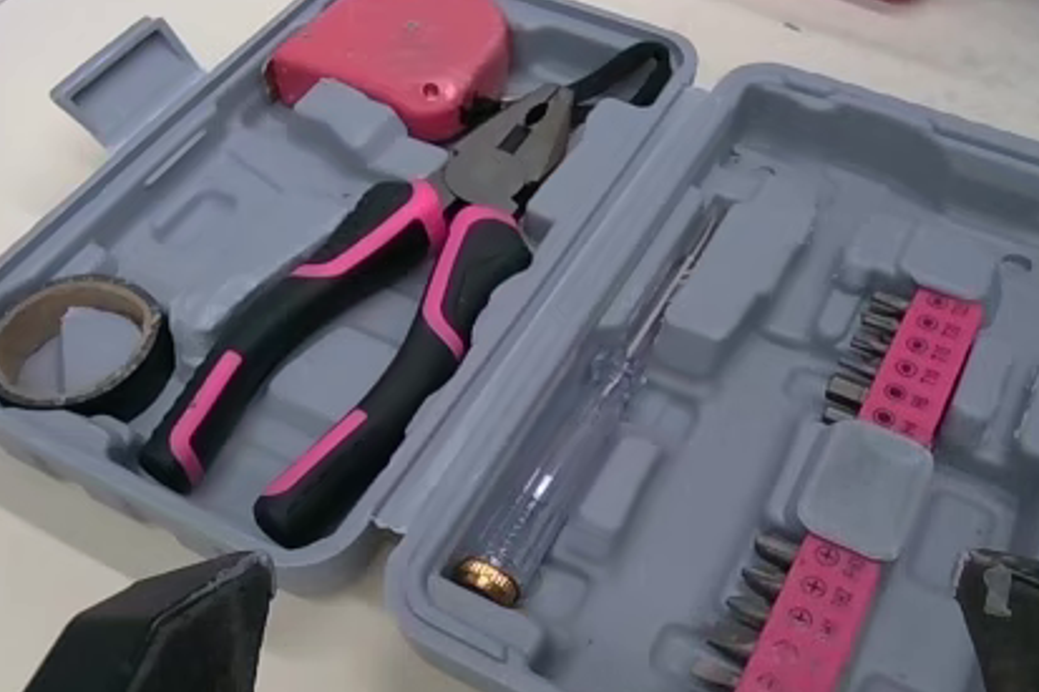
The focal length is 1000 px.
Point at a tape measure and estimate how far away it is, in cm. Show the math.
Position in the image: (383, 61)
Edge pixels: (305, 25), (504, 79)
Size in pixels = sqrt((504 - 305)**2 + (79 - 25)**2) = 206 px
True size ~ 6.2 cm
Distance = focal length * true size / size in pixels = 1000 * 6.2 / 206 = 30.1 cm
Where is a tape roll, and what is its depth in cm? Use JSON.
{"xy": [76, 338], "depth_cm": 24.2}
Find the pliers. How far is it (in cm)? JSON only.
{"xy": [456, 295], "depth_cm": 23.6}
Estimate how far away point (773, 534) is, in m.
0.204
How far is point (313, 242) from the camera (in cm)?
25.1
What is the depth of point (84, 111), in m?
0.260
